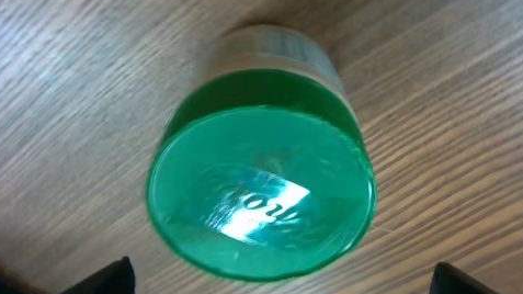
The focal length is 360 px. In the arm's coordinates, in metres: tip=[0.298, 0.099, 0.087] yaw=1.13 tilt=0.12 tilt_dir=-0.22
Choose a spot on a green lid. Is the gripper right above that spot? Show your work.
Green lid: pixel (261, 188)
Spot straight below the gripper: (280, 241)
Offset right in the image ≈ -0.005 m
Offset up in the image ≈ 0.020 m
Image right, in the arm's axes = (cos(yaw), sin(yaw)) = (cos(1.13), sin(1.13)) = (0.427, 0.904)
Image up, in the arm's axes = (-sin(yaw), cos(yaw)) = (-0.904, 0.427)
Move = offset right × image right + offset up × image up = -0.005 × (0.427, 0.904) + 0.020 × (-0.904, 0.427) = (-0.020, 0.004) m
New position = tip + move = (0.298, 0.099) + (-0.020, 0.004) = (0.278, 0.103) m
Length of the move = √((-0.020)² + 0.004²) = 0.02040 m
Lined up (within 0.02 m)? 0.02040 ≥ 0.02, so no
